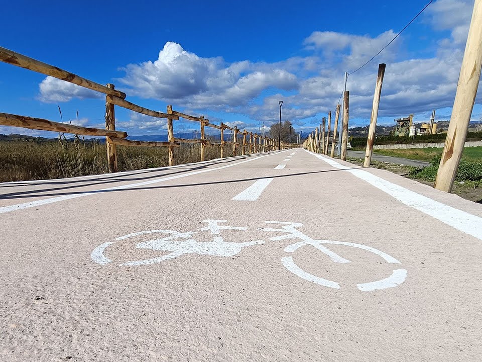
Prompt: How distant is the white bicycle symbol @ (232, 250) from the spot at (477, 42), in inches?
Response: 88.0 inches

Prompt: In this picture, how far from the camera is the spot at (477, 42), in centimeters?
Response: 204.5 centimeters

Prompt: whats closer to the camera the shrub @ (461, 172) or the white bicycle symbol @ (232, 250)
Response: the white bicycle symbol

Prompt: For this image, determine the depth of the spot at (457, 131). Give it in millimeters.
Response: 2132 millimeters

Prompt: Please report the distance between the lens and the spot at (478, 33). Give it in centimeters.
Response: 204.3 centimeters

